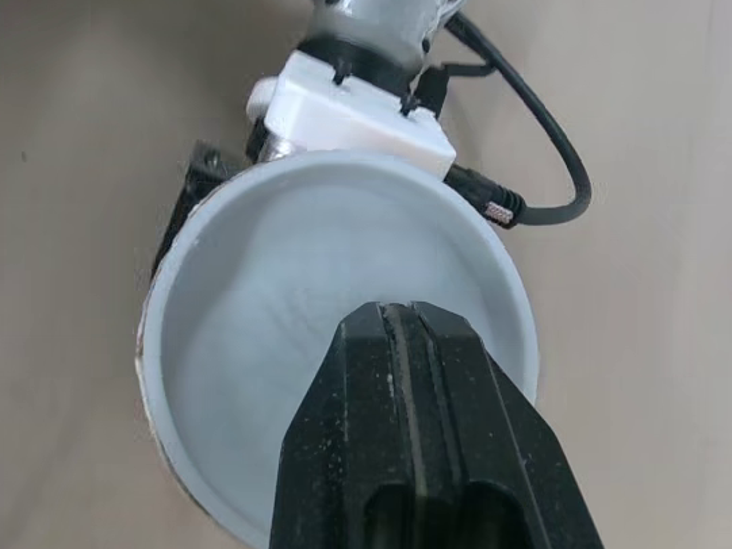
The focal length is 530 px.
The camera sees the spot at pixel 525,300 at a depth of 10.5 centimetres.
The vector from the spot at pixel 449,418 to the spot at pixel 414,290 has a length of 4.7 centimetres.
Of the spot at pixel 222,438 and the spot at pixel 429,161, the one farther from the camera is the spot at pixel 429,161.
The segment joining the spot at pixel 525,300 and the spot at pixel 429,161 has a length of 4.2 centimetres.
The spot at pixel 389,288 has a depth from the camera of 10.7 centimetres.
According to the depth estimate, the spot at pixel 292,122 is 12.5 centimetres from the camera.
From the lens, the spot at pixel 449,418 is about 6.2 centimetres away.
